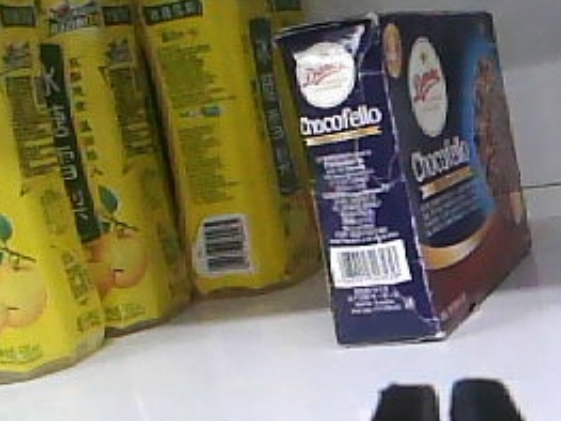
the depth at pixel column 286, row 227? 54.5 cm
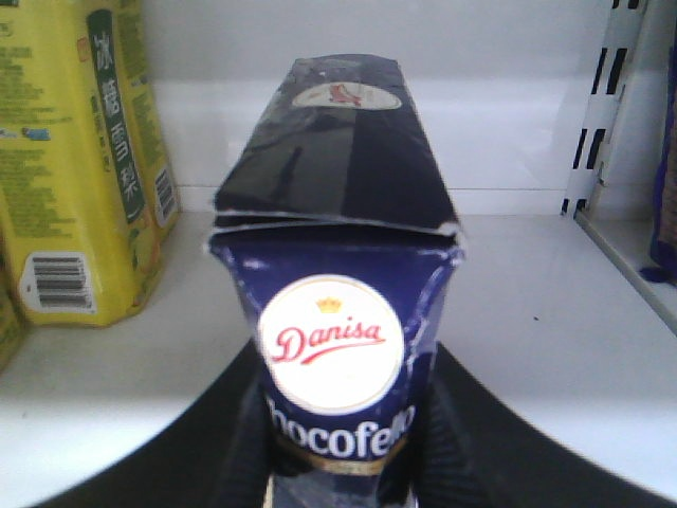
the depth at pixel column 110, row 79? 23.1 cm
